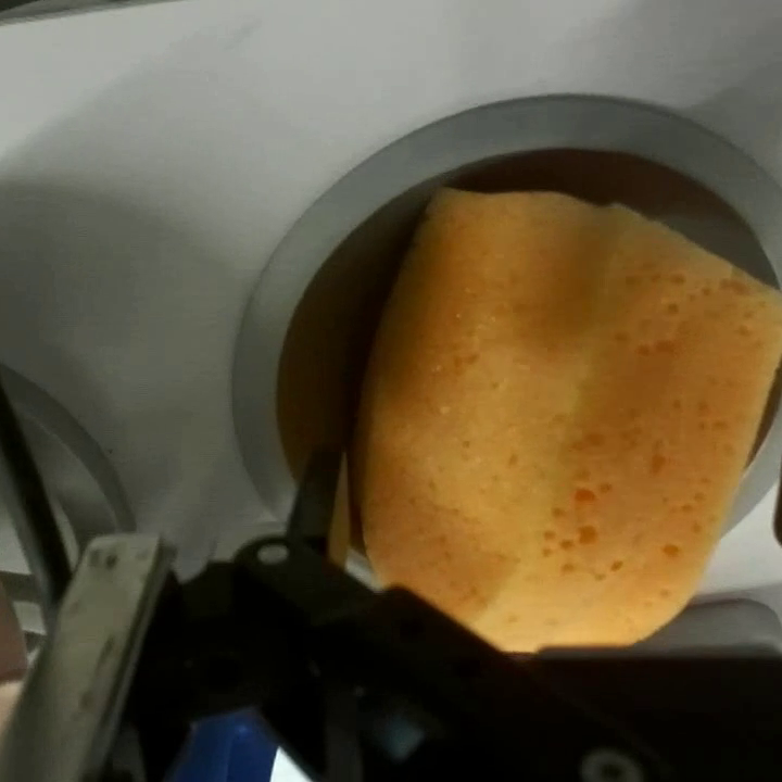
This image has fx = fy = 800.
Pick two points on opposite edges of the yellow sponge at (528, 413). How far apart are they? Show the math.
Physical size ≈ 9.7 cm
Endpoints: (371, 350), (734, 497)
Size in pixels = √((734 − 371)² + (497 − 350)²) = 392 px
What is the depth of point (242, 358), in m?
0.212
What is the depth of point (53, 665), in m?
0.091
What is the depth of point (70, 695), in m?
0.086
